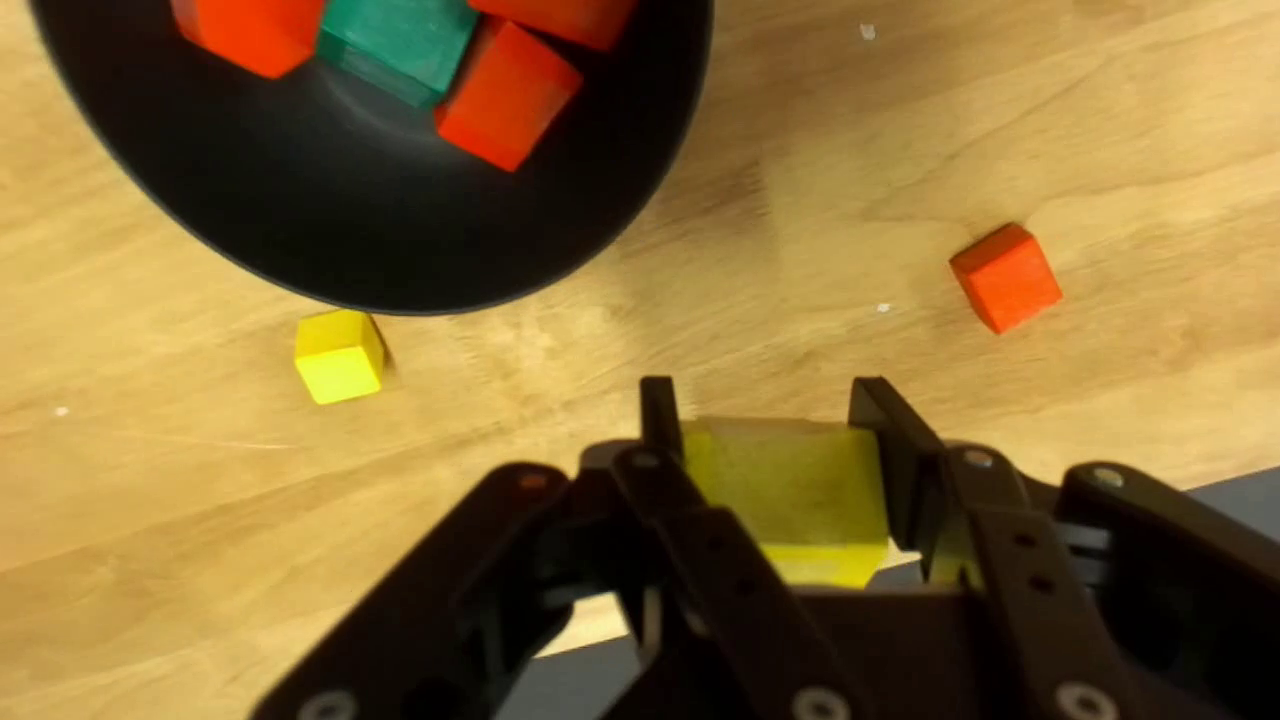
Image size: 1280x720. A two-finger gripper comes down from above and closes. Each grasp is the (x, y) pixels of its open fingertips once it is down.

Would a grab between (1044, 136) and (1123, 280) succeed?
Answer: No

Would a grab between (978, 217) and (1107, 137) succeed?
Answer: No

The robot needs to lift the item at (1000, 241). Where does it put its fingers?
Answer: [[941, 309], [1060, 239]]

